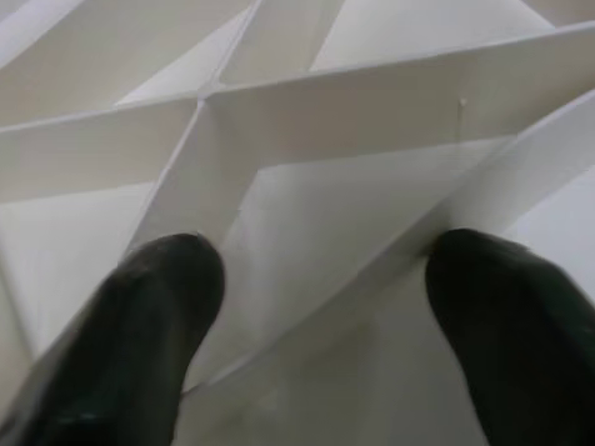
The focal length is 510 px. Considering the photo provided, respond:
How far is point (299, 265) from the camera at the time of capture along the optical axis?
0.123m

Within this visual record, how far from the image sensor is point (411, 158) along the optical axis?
5.04 inches

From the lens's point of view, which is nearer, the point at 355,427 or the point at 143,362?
the point at 143,362

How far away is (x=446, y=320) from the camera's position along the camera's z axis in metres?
0.091

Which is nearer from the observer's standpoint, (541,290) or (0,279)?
(541,290)

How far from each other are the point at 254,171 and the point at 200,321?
59 millimetres

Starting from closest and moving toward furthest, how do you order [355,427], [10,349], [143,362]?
[143,362]
[355,427]
[10,349]

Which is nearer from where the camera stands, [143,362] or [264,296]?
[143,362]

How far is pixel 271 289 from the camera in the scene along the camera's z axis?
122 millimetres

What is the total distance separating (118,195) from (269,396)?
0.079 meters

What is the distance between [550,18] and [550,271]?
0.274 ft

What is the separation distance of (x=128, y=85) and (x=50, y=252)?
5.8cm

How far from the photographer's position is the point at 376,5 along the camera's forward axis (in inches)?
5.87

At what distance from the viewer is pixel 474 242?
87 millimetres

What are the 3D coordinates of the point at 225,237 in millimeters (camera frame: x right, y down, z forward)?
(-19, 4, 135)

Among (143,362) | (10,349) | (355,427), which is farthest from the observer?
(10,349)

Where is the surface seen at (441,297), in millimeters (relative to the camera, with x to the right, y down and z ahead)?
(26, 14, 92)

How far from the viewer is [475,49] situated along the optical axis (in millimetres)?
104

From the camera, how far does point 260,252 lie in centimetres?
13.0

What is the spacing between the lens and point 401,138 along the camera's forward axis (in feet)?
0.414

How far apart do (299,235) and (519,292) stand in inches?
2.59

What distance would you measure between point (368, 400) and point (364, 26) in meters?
0.102

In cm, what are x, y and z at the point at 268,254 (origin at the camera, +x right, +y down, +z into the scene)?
(-0.8, 0.8, 12.9)
